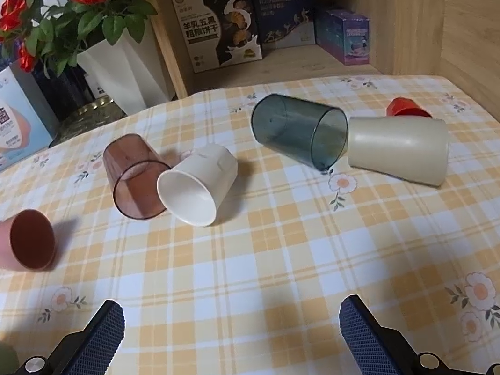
Q: Scanning the image like a line of Arabic text, which would you come to first, the white cup near x=188, y=200 or the red cup near x=22, y=244?
A: The white cup.
Q: In image pixels, stepping by dx = x of the red cup near x=22, y=244 minus x of the white cup near x=188, y=200 moves you which way, right or left?
A: Left.
